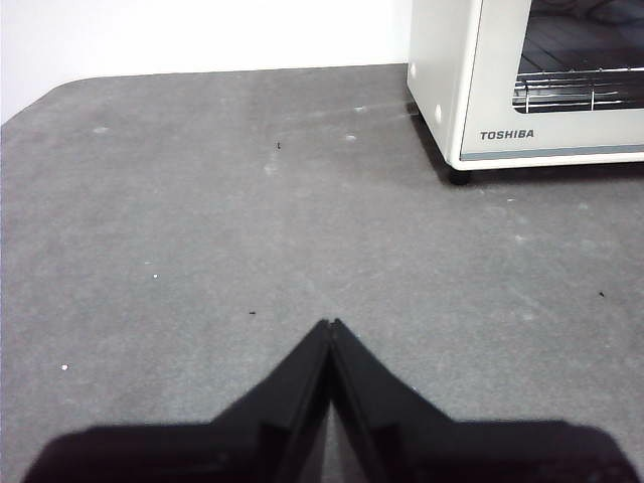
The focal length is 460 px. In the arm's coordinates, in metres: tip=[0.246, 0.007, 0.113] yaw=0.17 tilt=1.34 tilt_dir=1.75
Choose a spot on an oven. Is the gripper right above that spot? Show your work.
Oven: at (534, 82)
Going straight down, the gripper lands: below the picture
Offset right in the picture ≈ 0.147 m
Offset up in the picture ≈ 0.253 m
Picture right, in the arm's axes = (cos(yaw), sin(yaw)) = (cos(0.17), sin(0.17)) = (0.986, 0.169)
Picture up, in the arm's axes = (-sin(yaw), cos(yaw)) = (-0.169, 0.986)
Move = offset right × picture right + offset up × picture up = 0.147 × (0.986, 0.169) + 0.253 × (-0.169, 0.986) = (0.102, 0.274) m
Goal = tip + move = (0.246, 0.007) + (0.102, 0.274) = (0.348, 0.281) m
Length of the move = √(0.102² + 0.274²) = 0.292 m
Lined up (within 0.02 m)? 0.292 ≥ 0.02, so no
